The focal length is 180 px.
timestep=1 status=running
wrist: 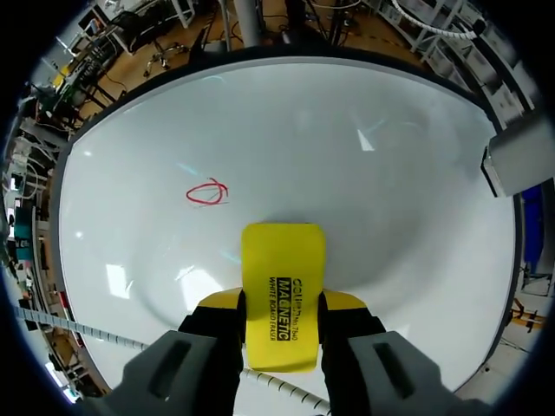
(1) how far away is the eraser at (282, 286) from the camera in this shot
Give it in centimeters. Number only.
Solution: 9.4
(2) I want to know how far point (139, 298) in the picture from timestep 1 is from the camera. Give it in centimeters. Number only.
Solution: 12.7
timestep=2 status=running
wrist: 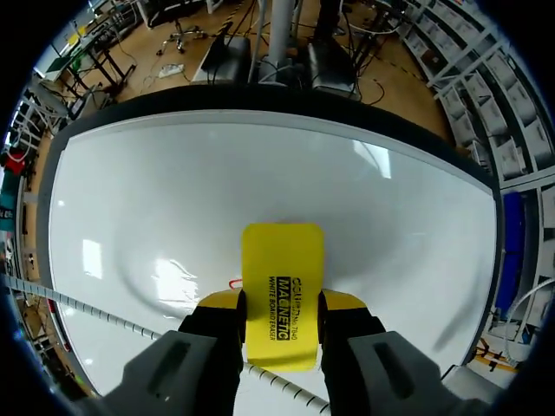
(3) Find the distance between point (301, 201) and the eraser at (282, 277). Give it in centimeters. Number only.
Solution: 7.0
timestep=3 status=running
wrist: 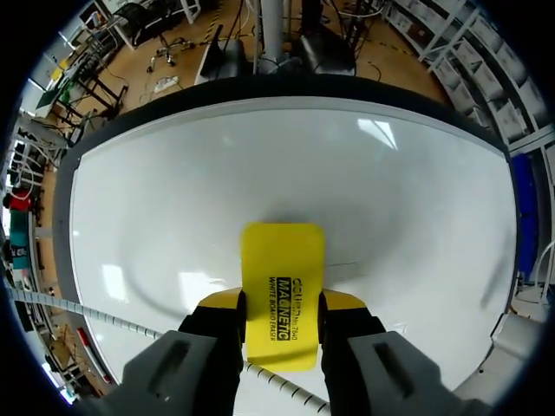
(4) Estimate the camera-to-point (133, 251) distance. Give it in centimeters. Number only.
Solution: 13.4
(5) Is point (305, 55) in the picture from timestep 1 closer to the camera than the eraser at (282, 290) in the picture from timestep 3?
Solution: no
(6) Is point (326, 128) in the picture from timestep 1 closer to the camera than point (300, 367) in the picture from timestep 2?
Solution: no
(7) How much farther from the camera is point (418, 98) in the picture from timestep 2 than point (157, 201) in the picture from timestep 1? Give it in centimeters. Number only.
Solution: 103.8
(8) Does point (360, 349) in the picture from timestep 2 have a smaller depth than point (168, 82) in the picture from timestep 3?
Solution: yes
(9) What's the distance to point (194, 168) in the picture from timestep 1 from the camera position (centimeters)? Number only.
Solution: 13.8
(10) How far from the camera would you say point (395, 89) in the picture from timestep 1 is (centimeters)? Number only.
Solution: 14.2
